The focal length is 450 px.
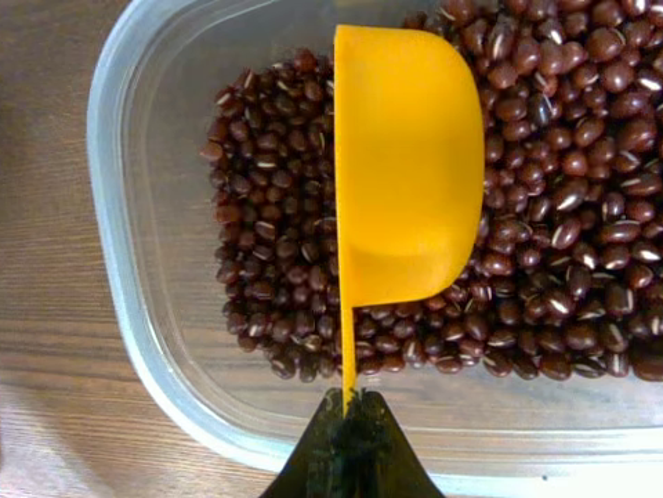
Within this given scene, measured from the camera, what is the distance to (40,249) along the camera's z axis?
226mm

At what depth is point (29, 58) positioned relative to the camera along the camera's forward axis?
0.698 feet

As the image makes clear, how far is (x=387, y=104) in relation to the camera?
0.314ft

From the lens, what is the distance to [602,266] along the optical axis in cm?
10.2

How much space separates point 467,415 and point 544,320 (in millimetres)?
70

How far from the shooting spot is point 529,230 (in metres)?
0.11

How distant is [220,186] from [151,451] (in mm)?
154

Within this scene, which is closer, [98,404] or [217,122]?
[217,122]

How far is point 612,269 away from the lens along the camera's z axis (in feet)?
0.33

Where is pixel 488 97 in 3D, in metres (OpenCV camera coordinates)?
(0.038, -0.036, 0.106)

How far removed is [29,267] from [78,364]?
0.176 ft

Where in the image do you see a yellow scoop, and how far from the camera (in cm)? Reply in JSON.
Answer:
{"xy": [404, 158], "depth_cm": 9.6}

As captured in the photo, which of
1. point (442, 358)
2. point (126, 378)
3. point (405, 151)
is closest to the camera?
point (405, 151)

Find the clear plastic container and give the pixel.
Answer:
[148,289]

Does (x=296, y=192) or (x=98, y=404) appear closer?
(x=296, y=192)

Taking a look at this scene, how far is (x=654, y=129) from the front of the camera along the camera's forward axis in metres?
0.10

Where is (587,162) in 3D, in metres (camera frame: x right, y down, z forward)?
(0.061, -0.021, 0.102)

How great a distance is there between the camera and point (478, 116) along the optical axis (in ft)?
0.33

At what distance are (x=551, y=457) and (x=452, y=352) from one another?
7.5 cm

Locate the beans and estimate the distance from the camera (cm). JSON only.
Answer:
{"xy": [584, 208], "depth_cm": 10.4}
